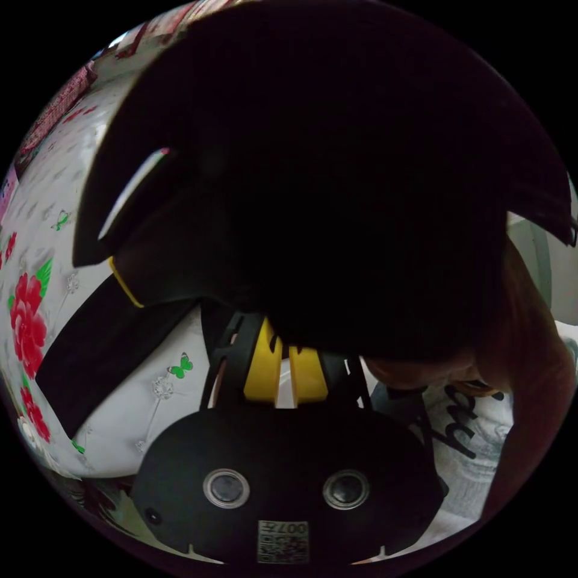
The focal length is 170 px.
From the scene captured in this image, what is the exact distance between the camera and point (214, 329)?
23.4cm

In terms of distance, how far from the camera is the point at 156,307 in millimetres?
201
